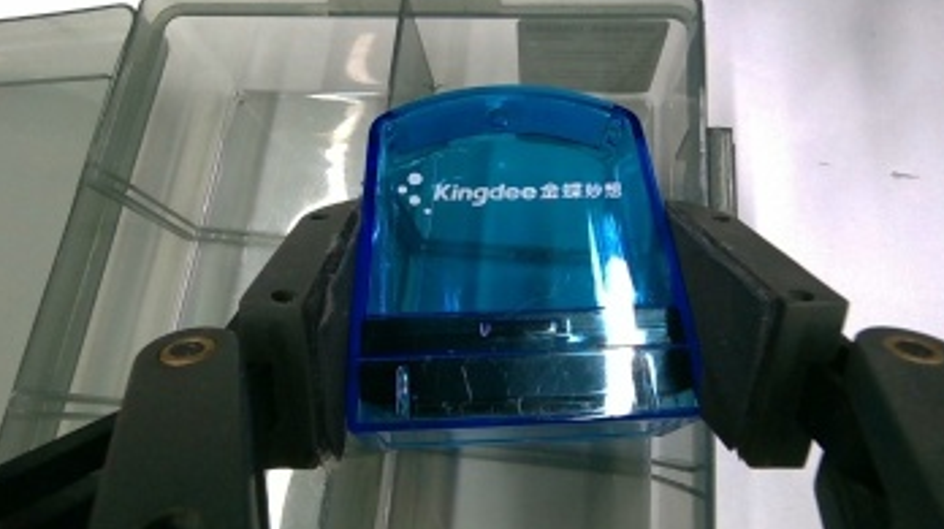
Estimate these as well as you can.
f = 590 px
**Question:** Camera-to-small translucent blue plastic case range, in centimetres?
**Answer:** 8.8

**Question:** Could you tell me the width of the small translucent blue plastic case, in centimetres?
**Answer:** 5.1

